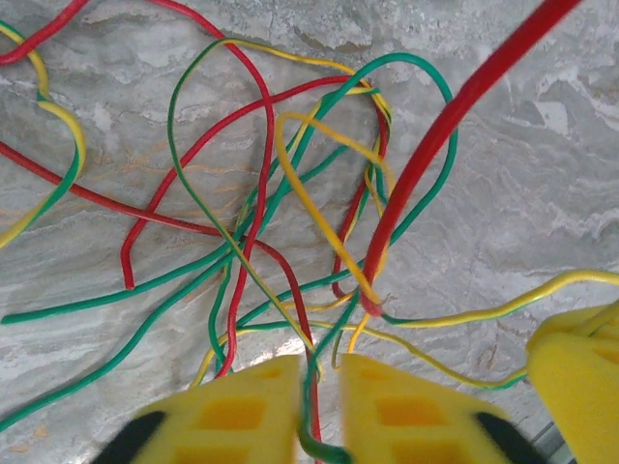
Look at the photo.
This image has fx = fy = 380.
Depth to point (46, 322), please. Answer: 13.2 centimeters.
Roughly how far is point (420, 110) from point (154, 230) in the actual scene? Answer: 14.1 centimeters.
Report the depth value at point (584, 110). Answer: 25.7 centimeters.
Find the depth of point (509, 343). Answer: 23.8 centimeters.
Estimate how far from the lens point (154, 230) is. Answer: 14.5 centimeters.
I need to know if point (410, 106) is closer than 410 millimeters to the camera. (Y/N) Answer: Y.
